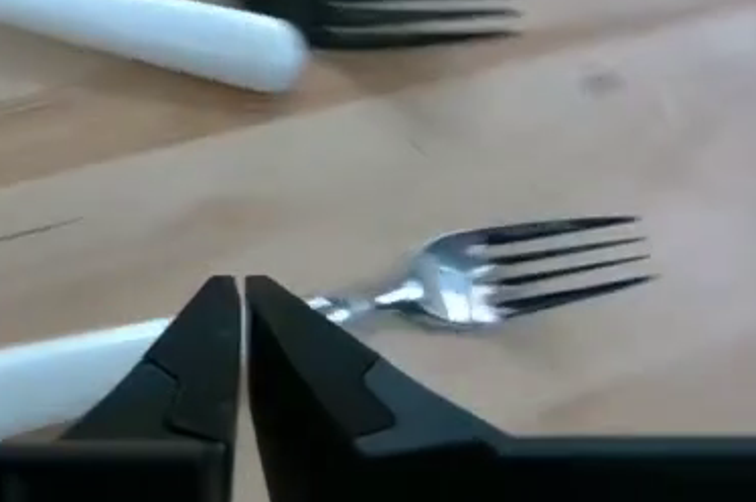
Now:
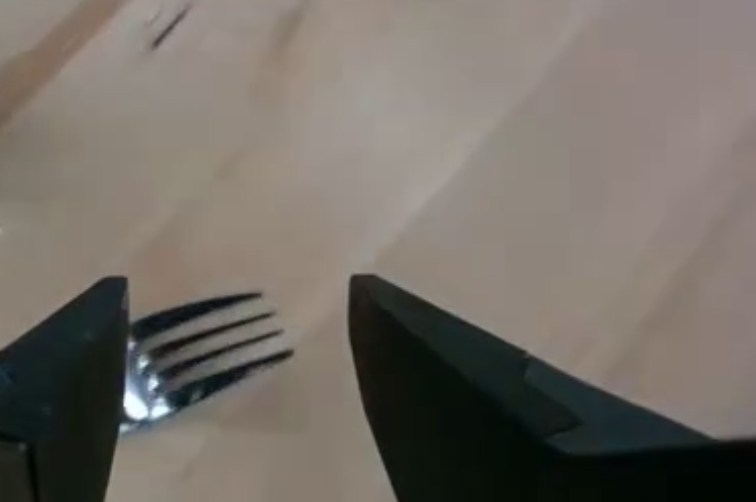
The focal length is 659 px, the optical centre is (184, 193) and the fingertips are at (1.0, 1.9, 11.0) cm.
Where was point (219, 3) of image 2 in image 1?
[651, 85]
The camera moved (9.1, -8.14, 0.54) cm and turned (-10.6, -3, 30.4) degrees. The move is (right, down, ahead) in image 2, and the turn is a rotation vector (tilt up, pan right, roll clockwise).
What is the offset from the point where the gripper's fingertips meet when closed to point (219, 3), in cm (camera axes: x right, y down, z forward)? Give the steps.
Same point in image 1: (651, 85)
Lens distortion: small
Corrected for the turn = (651, 85) rotated by (10.6, 3, -30.4) degrees = (577, -313)
Shift in x = 577 - 219 = 358 px
Pixels from centre = 577 - 184 = 393 px
Depth = (focal length · move right - pixels from centre · move ahead) / shift = (659 · 9.1 - 393 · 0.54) / 358 = (5996.9 - 212.22) / 358 = 5784.68 / 358 = 16.2 cm
Right of the camera = (x - centre x) · depth / focal length = (219 - 184) · 16.2 / 659 = 0.9 cm
Down from the camera = (y - centre y) · depth / focal length = (3 - 193) · 16.2 / 659 = -4.7 cm
From the fingertips = (right, down, depth) - fingertips = (0.9, -4.7, 16.2) - (1.0, 1.9, 11.0) = (-0.1, -6.6, 5.2) cm
Between the fingers? no
